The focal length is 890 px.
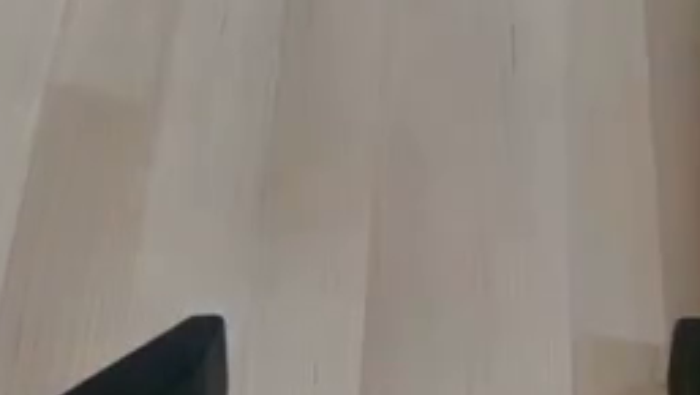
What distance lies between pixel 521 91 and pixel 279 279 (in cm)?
15.4

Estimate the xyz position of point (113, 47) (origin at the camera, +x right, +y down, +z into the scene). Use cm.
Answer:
(-10.1, -6.4, 38.5)

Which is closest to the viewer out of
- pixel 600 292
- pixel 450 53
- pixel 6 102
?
pixel 6 102

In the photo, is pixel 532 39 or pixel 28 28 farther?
pixel 532 39

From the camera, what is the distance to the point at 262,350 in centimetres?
35.1

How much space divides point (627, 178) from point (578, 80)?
55 mm

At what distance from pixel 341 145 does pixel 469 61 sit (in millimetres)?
82

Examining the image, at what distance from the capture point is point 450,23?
0.435 meters

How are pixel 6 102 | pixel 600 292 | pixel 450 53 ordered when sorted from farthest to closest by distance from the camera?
pixel 450 53 > pixel 600 292 > pixel 6 102

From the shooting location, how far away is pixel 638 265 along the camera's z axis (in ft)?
1.336

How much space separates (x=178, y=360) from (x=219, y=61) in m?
0.315

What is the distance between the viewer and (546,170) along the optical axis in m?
0.415

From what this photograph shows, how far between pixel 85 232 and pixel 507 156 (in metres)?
0.190

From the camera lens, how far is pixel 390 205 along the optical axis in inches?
15.29

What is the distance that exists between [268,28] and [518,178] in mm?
133

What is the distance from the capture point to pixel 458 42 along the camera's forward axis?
16.98 inches

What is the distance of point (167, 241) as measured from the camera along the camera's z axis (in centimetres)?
35.8

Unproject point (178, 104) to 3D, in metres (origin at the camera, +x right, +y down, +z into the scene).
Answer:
(-0.073, -0.039, 0.382)

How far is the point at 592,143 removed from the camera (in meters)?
0.428

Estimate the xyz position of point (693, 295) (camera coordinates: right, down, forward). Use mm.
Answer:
(159, 45, 408)

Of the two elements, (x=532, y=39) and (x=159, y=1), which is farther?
(x=532, y=39)

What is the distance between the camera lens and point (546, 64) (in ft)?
1.441

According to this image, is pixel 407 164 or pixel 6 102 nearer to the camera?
pixel 6 102
